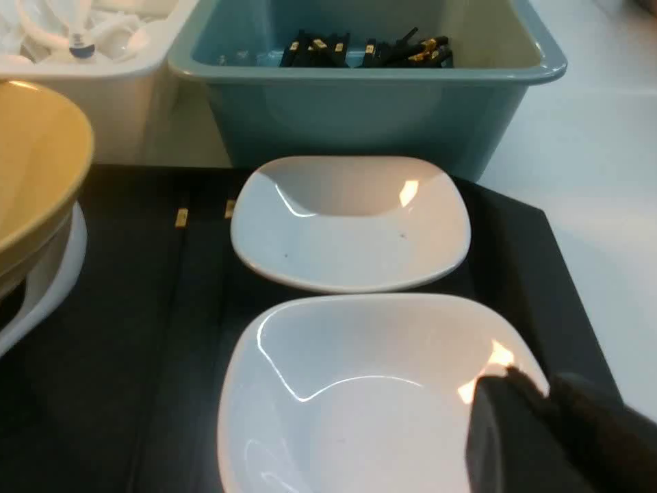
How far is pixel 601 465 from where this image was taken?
3.51 inches

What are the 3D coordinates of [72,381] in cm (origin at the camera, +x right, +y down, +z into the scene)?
(-12.0, 6.3, 28.6)

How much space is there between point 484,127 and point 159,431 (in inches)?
10.05

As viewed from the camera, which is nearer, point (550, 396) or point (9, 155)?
point (550, 396)

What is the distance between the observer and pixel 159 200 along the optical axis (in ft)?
1.305

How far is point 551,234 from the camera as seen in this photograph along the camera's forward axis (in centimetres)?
34.0

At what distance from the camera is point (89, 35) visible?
0.428m

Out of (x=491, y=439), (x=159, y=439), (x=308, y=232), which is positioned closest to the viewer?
(x=491, y=439)

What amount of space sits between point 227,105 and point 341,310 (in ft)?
0.508

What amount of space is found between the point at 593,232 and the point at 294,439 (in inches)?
9.57

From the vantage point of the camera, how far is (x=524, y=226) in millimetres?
344

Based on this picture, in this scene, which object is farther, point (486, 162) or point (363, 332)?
point (486, 162)

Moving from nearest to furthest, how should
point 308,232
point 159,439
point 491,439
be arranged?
point 491,439
point 159,439
point 308,232

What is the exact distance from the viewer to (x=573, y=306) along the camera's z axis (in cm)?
29.7

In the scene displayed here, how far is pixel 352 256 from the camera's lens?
355 millimetres

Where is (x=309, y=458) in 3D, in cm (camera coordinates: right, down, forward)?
(-0.8, 8.6, 25.2)

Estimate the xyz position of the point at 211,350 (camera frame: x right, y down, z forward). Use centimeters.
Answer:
(-5.8, 5.1, 30.3)

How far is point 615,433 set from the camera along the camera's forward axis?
92 millimetres

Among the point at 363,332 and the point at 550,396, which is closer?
the point at 550,396

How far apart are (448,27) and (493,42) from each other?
0.369 ft

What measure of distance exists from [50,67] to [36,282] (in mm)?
125

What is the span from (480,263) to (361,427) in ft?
0.405

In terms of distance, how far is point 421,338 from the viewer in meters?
0.286
